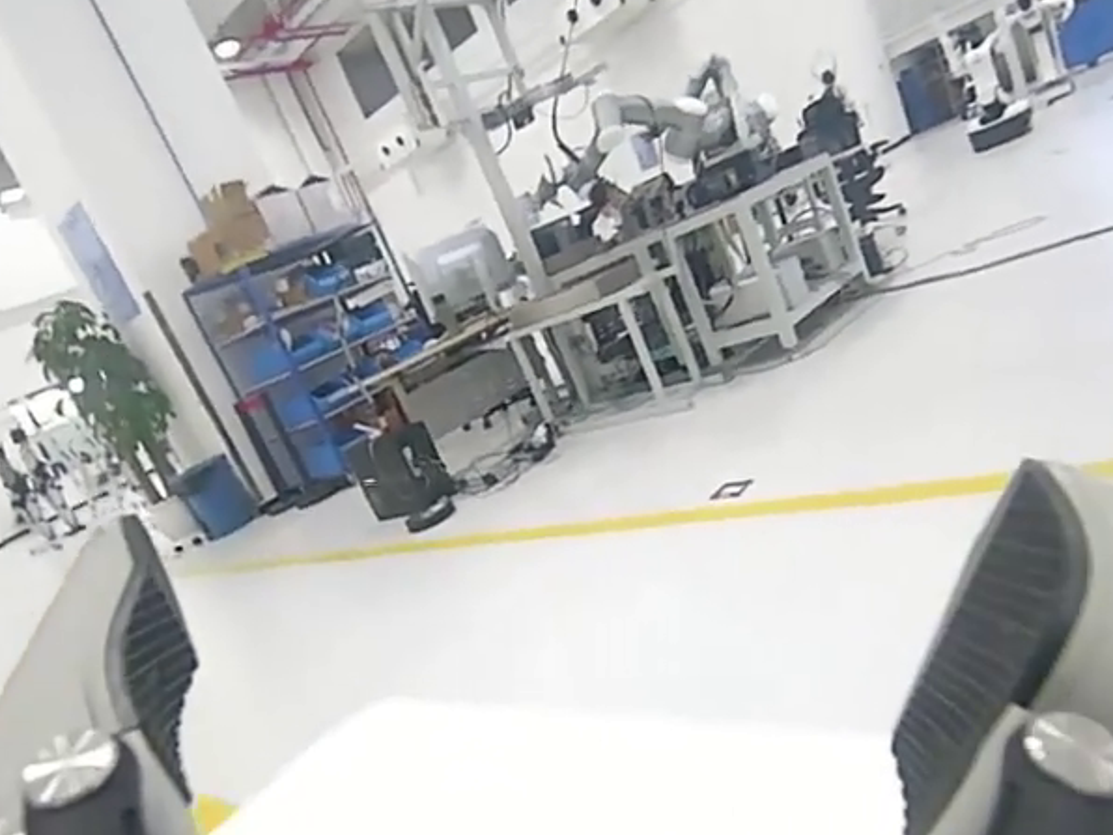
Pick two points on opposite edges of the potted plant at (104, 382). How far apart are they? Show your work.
Real span ≈ 123.2 cm
Endpoints: (47, 311), (174, 470)
Span in pixels = √((174 - 47)² + (470 - 311)²) = 203 px
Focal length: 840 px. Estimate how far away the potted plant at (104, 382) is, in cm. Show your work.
Distance from the camera = focal length · real span / span in pixels = 840 · 123.2 / 203 = 509.8 cm
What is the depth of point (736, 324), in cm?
412.0
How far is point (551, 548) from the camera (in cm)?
294.8
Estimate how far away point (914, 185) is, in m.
6.318
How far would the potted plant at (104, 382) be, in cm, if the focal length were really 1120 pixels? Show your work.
Distance from the camera = focal length · real span / span in pixels = 1120 · 123.2 / 203 = 679.7 cm
